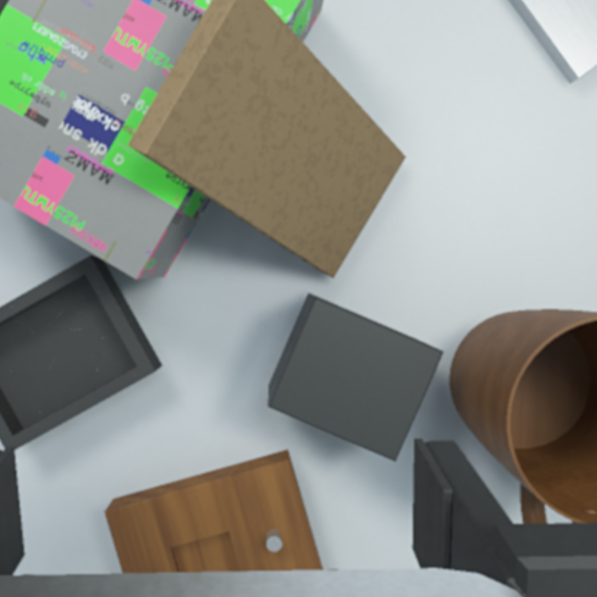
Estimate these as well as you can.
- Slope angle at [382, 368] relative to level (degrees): 0°
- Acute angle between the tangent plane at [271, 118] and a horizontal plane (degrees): 48°
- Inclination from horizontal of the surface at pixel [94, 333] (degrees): 0°
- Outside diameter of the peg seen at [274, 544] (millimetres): 6 mm
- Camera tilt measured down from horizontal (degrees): 86°
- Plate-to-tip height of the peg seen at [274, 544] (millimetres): 8 mm
